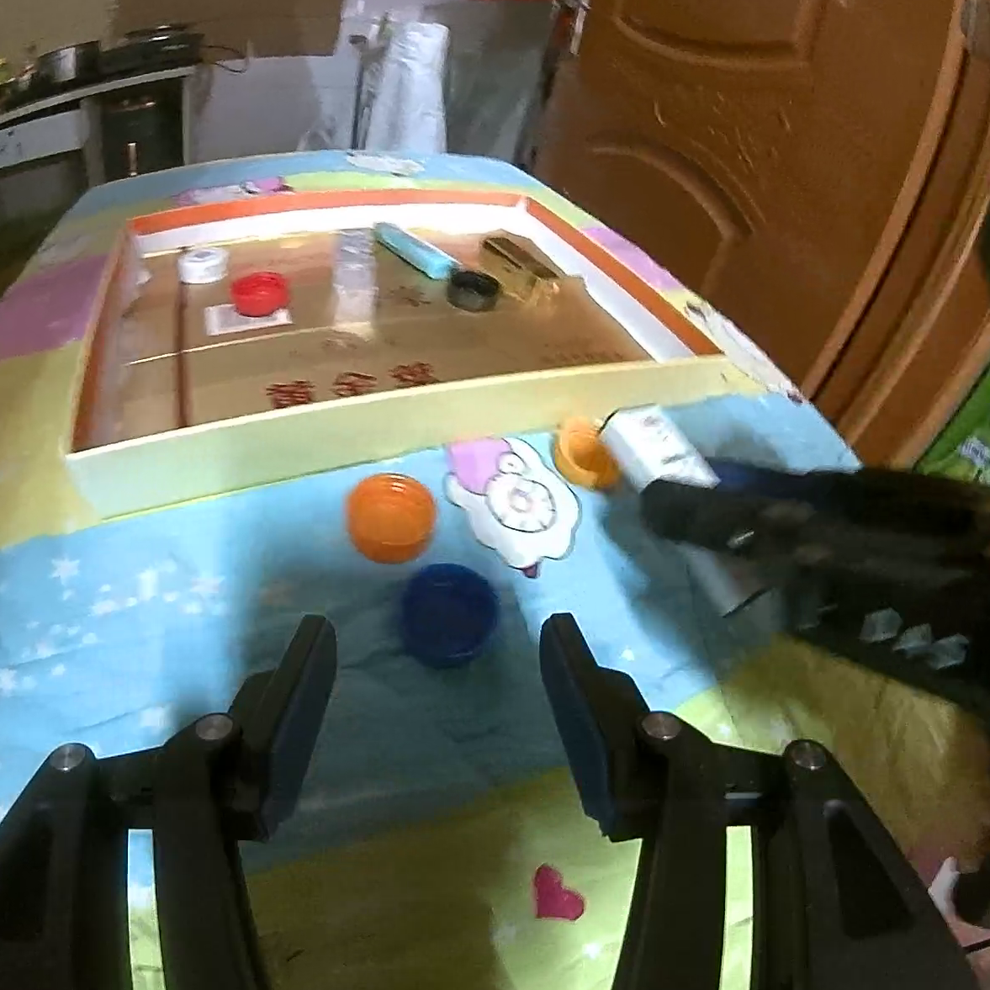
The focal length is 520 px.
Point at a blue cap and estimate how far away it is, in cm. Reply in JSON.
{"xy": [449, 605], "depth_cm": 15.0}
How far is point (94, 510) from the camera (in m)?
0.157
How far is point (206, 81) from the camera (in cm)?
125.6
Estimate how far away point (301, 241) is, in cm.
31.0
